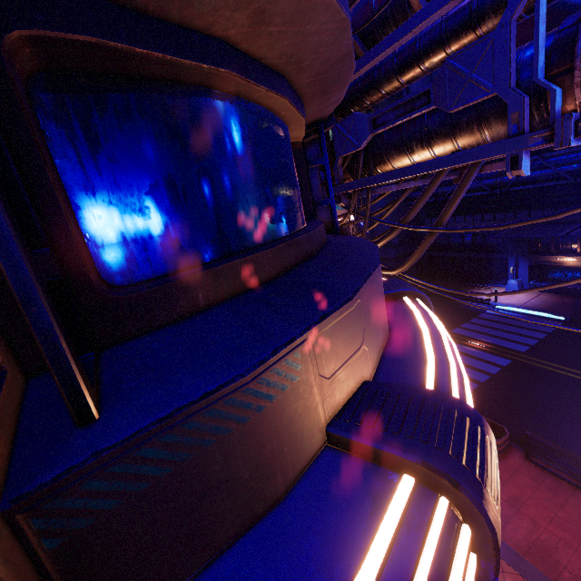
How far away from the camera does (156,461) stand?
0.96 metres

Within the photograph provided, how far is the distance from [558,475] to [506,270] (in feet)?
68.2

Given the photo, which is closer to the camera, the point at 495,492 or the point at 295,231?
the point at 495,492

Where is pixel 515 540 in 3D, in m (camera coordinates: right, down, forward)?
(6.67, 7.43, 8.62)

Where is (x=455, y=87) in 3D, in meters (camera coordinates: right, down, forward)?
(2.49, -3.06, 4.39)

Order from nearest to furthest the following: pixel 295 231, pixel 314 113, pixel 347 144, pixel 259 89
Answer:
pixel 259 89 < pixel 295 231 < pixel 314 113 < pixel 347 144

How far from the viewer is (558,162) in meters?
20.2

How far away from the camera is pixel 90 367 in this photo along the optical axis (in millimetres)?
1140

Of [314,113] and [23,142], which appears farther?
[314,113]

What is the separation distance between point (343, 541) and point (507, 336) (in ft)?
75.3

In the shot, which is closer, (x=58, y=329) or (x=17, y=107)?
(x=58, y=329)

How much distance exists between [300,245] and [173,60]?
1.36m

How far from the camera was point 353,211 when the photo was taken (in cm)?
804

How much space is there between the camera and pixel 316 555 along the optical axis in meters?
1.08

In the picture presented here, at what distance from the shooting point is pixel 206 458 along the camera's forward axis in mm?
1067

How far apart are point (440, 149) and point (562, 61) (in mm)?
1944

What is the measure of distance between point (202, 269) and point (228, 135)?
3.22 feet

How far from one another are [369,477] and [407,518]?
0.71 feet

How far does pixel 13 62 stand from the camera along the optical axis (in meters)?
1.10

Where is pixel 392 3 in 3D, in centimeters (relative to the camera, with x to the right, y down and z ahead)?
(199, -559, 565)

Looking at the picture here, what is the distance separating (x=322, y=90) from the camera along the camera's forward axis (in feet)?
9.29

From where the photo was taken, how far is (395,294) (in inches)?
132

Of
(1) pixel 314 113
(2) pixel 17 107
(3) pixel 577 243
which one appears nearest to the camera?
(2) pixel 17 107
